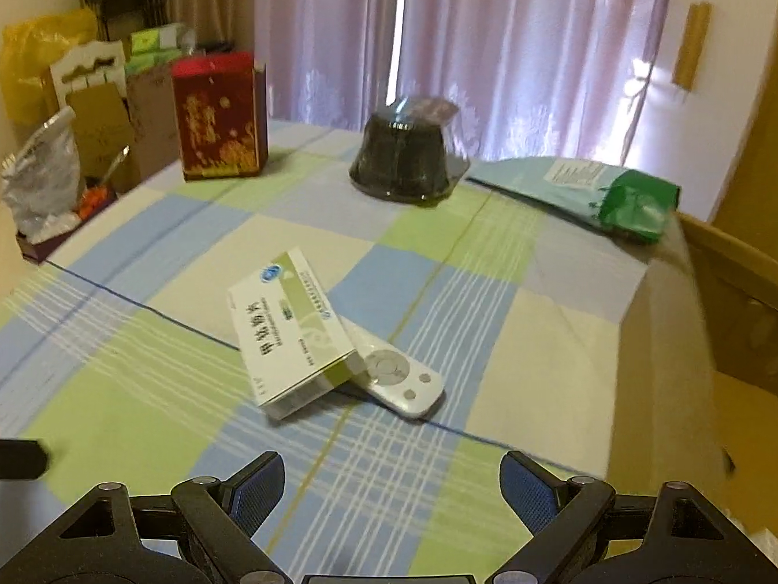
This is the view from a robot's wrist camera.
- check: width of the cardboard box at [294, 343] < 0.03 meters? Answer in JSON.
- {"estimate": false}
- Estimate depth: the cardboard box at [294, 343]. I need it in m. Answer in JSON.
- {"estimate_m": 0.273}
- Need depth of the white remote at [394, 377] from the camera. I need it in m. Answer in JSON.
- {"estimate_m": 0.286}
